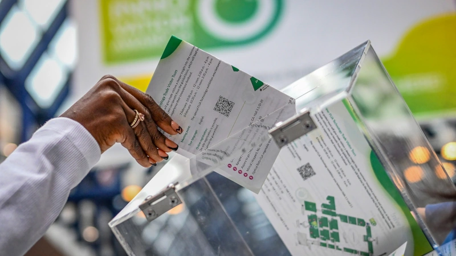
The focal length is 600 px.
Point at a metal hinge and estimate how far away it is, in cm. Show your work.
Pixel: (292, 128)
Edges: (273, 138), (311, 119)
Span in pixels = √((311 − 273)² + (138 − 119)²) = 42 px
Physical span ≈ 5.7 cm
Depth = focal length × physical span / span in pixels = 600 × 5.7 / 42 = 81.4 cm
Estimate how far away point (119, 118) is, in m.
0.860
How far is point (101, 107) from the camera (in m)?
0.856
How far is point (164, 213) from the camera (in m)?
0.834
